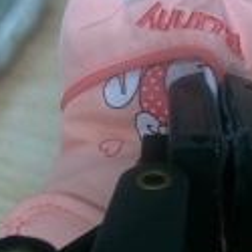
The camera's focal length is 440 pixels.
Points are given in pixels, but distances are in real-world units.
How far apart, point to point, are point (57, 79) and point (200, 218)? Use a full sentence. The Euclidean distance from point (57, 79) to point (200, 218) measures 149 millimetres.
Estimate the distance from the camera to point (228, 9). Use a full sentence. The estimated depth of point (228, 9) from the camera is 126 millimetres.
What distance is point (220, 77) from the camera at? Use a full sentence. Point (220, 77) is at a depth of 116 millimetres.
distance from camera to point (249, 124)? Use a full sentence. The depth of point (249, 124) is 83 millimetres.
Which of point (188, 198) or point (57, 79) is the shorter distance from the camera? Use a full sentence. Point (188, 198) and point (57, 79) differ in depth, and the closer of them is point (188, 198).
